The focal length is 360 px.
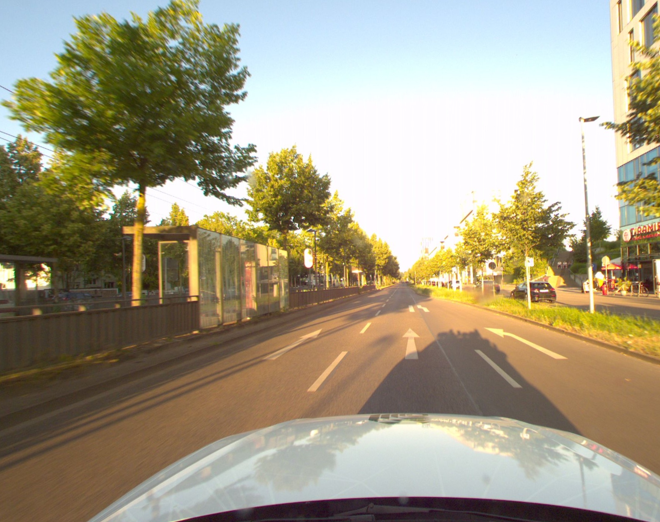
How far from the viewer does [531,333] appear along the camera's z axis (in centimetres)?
1004

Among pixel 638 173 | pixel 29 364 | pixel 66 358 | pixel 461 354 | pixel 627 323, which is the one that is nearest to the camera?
pixel 29 364

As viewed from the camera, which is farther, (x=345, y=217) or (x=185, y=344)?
(x=345, y=217)

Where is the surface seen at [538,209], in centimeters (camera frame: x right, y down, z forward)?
(986, -243, 1585)

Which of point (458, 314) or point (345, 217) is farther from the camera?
point (345, 217)

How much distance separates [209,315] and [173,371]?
3.57 metres

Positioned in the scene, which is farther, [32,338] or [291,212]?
[291,212]

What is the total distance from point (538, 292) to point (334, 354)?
1782 centimetres

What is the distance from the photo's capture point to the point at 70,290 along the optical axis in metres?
59.3

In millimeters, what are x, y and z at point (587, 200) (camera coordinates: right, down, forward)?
(9188, -2159, 11661)

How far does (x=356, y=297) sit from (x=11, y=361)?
100 feet

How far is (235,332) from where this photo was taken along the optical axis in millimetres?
11212

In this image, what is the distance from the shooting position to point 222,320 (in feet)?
35.9

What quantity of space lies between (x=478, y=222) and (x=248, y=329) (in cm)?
2057

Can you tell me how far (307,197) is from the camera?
17.3m

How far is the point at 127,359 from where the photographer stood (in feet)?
23.5

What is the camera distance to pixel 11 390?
532 centimetres

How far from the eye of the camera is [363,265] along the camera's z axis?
48.8 m

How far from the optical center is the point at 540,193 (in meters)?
14.9

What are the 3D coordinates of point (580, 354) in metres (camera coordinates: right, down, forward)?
(5.22, 1.92, 6.72)

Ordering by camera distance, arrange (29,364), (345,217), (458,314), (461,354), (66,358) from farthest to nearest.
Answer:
(345,217)
(458,314)
(461,354)
(66,358)
(29,364)

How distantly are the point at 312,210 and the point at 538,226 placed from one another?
10.3 meters

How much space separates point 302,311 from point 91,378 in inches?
478
